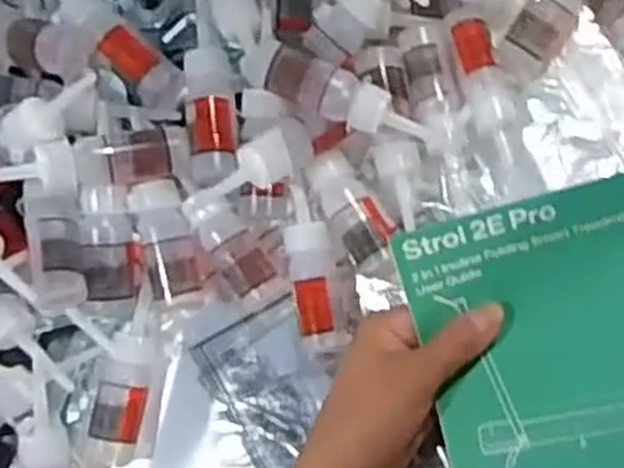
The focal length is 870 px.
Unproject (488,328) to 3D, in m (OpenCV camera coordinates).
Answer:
(0.086, 0.046, 0.412)

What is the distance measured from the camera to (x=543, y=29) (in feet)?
1.509

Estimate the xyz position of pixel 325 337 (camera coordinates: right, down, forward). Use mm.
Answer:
(9, 56, 472)

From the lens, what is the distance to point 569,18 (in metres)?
0.461

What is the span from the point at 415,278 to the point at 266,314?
0.116 m

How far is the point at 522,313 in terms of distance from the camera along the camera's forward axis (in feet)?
1.381

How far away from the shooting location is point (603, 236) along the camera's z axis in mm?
410

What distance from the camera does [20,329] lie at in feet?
1.612

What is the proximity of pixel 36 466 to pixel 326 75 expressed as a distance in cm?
25.2

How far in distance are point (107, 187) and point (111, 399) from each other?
0.113m

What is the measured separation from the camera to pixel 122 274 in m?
0.493

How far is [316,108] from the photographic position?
0.451 m

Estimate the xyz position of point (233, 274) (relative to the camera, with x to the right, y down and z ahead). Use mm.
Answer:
(-40, 23, 484)

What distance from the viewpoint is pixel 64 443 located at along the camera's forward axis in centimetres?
49.2

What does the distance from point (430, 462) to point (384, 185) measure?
6.01 inches

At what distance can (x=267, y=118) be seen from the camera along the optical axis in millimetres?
480
